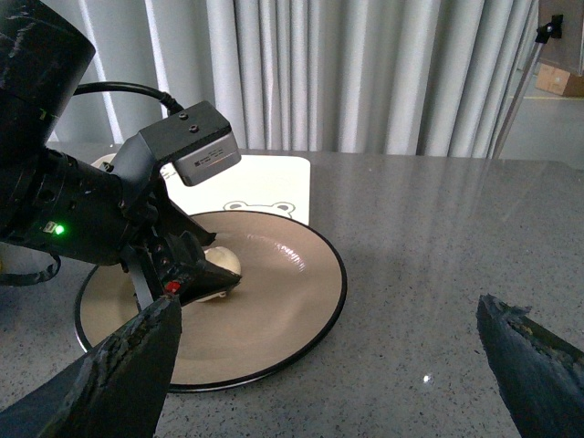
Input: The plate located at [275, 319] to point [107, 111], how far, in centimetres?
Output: 62.8 cm
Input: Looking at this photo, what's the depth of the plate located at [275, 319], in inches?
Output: 11.7 in
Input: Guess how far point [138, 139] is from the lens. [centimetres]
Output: 22.4 cm
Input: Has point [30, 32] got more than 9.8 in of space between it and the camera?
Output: No
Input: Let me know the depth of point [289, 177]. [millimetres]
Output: 597 mm
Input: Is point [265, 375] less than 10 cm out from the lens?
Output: No
